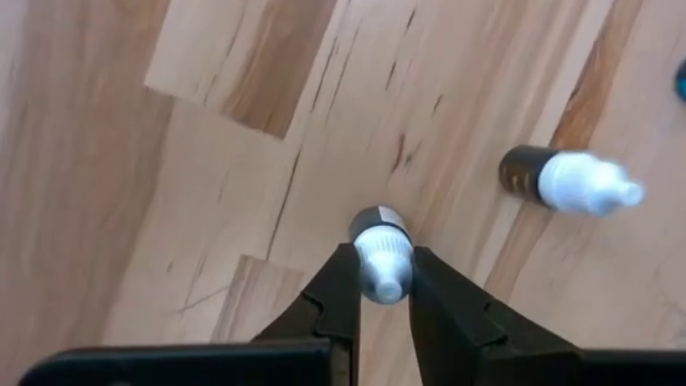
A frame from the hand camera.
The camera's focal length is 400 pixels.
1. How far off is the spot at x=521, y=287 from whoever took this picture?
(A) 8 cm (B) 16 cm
(B)
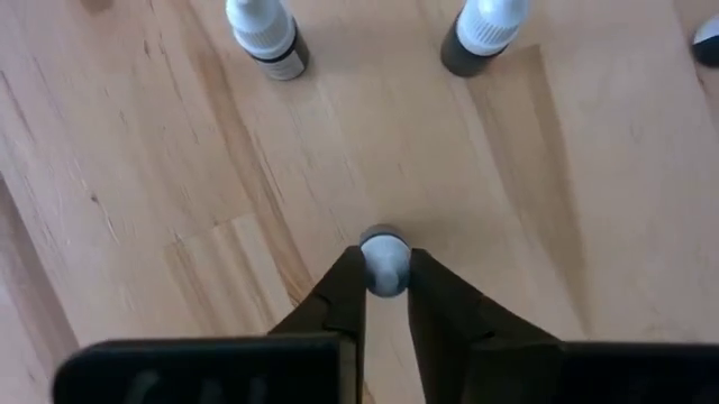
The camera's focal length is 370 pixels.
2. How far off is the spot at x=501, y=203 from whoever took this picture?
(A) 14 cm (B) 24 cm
(A)
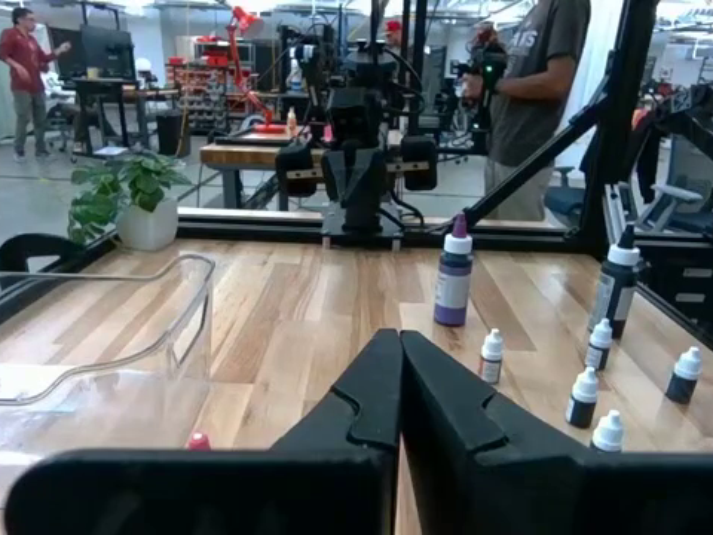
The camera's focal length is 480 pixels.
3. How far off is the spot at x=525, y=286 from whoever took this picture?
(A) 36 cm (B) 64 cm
(B)
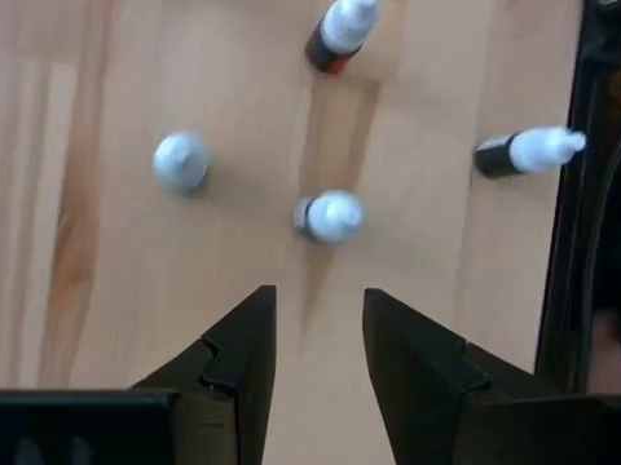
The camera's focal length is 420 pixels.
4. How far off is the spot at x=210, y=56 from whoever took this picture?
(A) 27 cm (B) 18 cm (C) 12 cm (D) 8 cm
(B)
